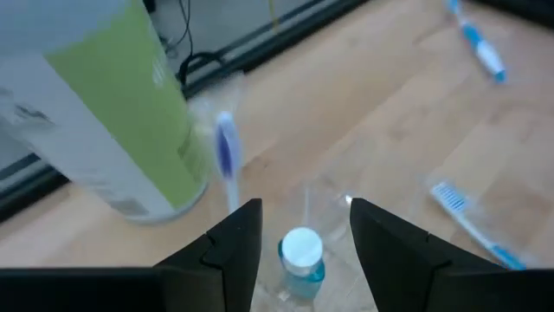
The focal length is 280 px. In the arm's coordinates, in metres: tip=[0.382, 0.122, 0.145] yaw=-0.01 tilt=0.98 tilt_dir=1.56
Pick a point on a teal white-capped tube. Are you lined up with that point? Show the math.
Teal white-capped tube: pixel (301, 254)
Where the gripper would land if lowered vertically: (297, 254)
Error right in the image ≈ 0.002 m
Error up in the image ≈ 0.000 m
Image right, in the arm's axes = (cos(yaw), sin(yaw)) = (cos(-0.01), sin(-0.01)) = (1.000, -0.010)
Image up, in the arm's axes = (-sin(yaw), cos(yaw)) = (0.010, 1.000)
Move = error right * image right + error up * image up = 0.002 * (1.000, -0.010) + 0.000 * (0.010, 1.000) = (0.002, 0.000) m
New position = tip + move = (0.382, 0.122) + (0.002, 0.000) = (0.384, 0.122) m
Length of the move = sqrt(0.002^2 + 0.000^2) = 0.002 m
Lined up (within 0.02 m)? 0.002 < 0.02, so yes
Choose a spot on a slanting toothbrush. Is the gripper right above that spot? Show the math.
Slanting toothbrush: pixel (226, 155)
Where the gripper would land if lowered vertically: (297, 254)
Error right in the image ≈ -0.035 m
Error up in the image ≈ 0.031 m
Image right, in the arm's axes = (cos(yaw), sin(yaw)) = (cos(-0.01), sin(-0.01)) = (1.000, -0.010)
Image up, in the arm's axes = (-sin(yaw), cos(yaw)) = (0.010, 1.000)
Move = error right * image right + error up * image up = -0.035 * (1.000, -0.010) + 0.031 * (0.010, 1.000) = (-0.035, 0.031) m
New position = tip + move = (0.382, 0.122) + (-0.035, 0.031) = (0.347, 0.153) m
Length of the move = sqrt((-0.035)^2 + 0.031^2) = 0.047 m
Lined up (within 0.02 m)? 0.047 >= 0.02, so no
